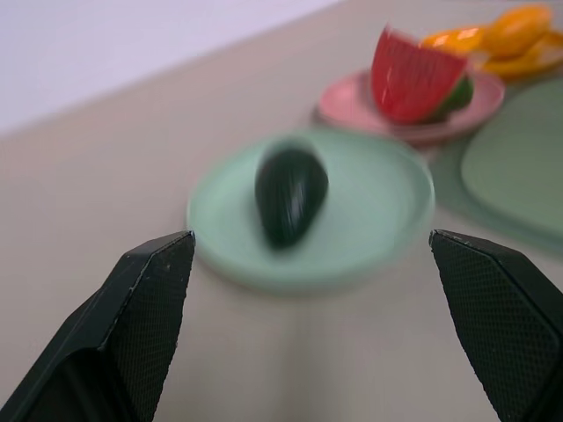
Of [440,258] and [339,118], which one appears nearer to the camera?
[440,258]

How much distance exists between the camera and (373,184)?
11.14 inches

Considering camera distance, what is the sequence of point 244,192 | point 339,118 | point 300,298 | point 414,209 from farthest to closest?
1. point 339,118
2. point 244,192
3. point 414,209
4. point 300,298

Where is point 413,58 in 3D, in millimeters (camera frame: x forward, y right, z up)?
(340, 131, 156)

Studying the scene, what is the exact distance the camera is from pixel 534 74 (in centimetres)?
39.8

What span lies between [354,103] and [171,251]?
365mm

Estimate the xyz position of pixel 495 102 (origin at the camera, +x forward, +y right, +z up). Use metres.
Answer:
(0.332, 0.208, 0.110)

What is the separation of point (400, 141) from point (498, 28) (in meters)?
0.260

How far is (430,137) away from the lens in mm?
318

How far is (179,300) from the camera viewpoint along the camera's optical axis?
0.088m

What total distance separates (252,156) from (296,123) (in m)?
0.086

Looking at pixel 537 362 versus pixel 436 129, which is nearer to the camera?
pixel 537 362

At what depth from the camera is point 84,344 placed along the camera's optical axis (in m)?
0.056

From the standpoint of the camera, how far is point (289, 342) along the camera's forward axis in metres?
0.188

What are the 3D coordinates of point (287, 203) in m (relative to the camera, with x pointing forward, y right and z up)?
(0.235, 0.004, 0.007)

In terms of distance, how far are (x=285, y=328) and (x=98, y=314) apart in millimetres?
148

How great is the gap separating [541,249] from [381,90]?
232 millimetres

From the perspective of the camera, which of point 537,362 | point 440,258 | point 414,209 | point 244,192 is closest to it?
point 537,362

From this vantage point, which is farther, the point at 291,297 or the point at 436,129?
the point at 436,129

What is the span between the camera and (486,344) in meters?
0.075

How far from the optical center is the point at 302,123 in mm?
389

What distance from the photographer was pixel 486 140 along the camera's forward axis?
1.019 ft
